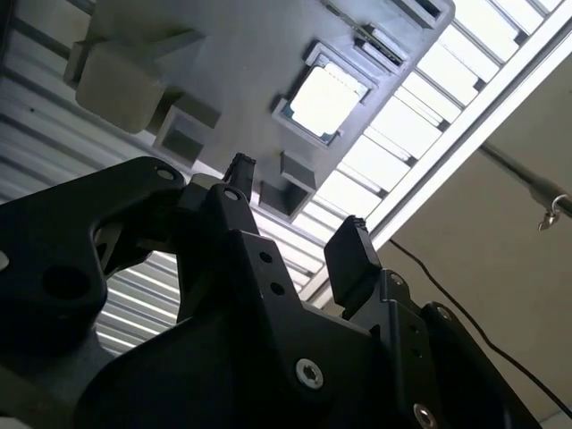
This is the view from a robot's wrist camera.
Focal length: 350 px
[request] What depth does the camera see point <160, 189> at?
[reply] 9.8 cm
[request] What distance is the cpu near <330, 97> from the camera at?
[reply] 26.7 cm
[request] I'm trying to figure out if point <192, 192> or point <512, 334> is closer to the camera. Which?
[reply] Point <192, 192>
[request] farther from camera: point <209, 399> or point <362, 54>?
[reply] Point <362, 54>
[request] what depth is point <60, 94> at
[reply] 28.3 cm
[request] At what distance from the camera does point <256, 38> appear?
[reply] 25.9 cm
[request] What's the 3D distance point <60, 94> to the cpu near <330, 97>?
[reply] 21.7 cm
